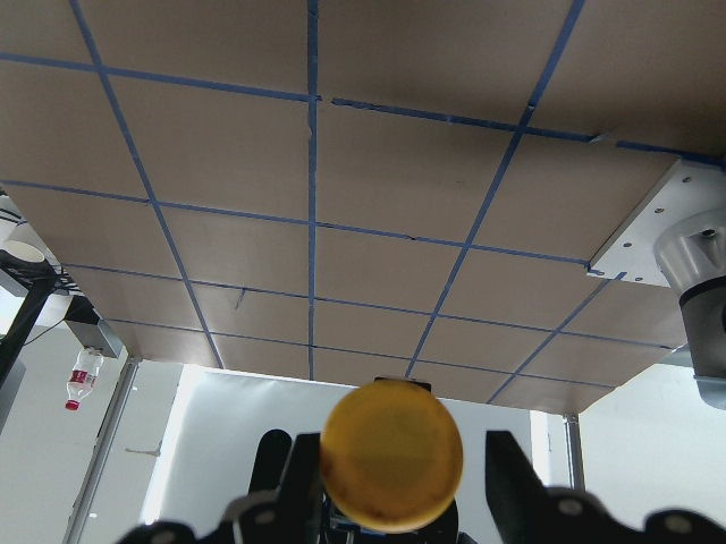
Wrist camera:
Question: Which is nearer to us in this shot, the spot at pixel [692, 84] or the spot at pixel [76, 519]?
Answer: spot at pixel [692, 84]

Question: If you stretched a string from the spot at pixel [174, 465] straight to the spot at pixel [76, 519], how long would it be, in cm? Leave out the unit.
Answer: 112.3

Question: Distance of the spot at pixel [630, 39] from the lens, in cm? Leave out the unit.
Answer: 49.4

